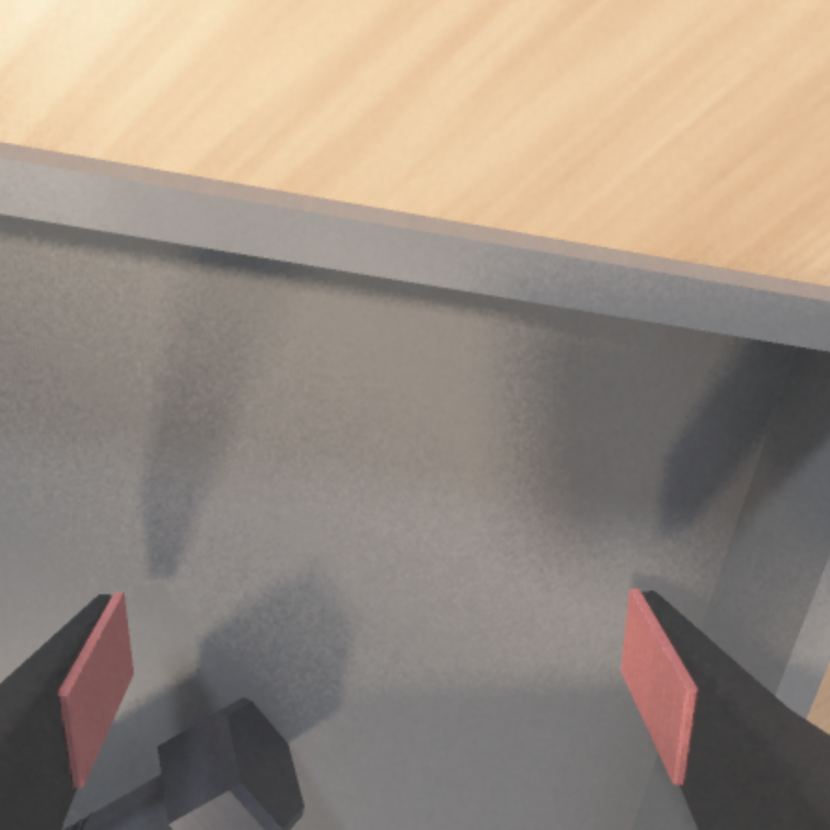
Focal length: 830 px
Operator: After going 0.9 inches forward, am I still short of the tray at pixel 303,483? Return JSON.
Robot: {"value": false}
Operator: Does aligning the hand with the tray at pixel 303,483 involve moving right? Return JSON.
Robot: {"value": false}
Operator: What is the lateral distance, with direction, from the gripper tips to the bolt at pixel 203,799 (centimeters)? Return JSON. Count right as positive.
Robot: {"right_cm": -3.0}
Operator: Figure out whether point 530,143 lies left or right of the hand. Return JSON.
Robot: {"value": "right"}
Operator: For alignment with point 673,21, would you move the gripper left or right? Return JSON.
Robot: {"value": "right"}
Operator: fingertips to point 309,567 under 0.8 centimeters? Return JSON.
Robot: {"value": false}
